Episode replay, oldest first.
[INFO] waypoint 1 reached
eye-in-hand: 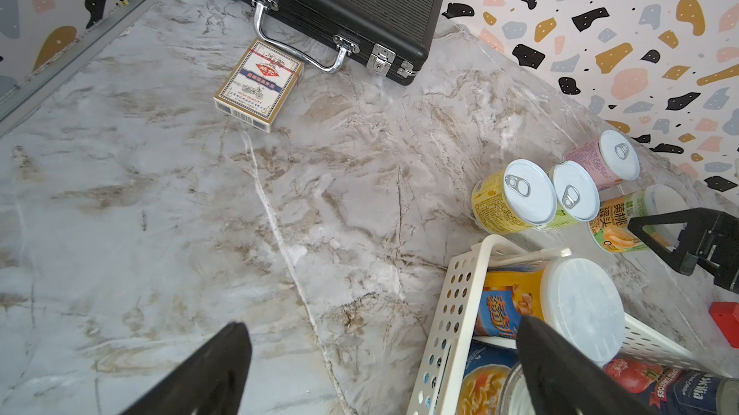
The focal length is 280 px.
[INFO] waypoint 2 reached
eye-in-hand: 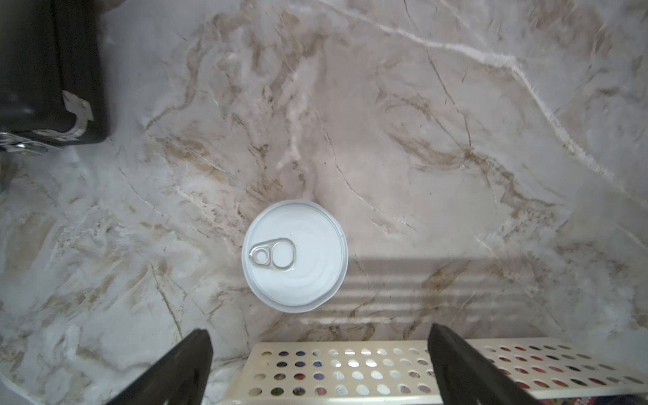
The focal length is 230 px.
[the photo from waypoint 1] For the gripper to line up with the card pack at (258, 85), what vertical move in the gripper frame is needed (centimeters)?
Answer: 3.4 centimetres up
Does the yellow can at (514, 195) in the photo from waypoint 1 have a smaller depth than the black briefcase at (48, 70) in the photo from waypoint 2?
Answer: no
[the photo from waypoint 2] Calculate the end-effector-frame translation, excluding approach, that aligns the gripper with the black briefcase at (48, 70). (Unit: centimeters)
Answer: 18.9 centimetres to the left / 9.9 centimetres up
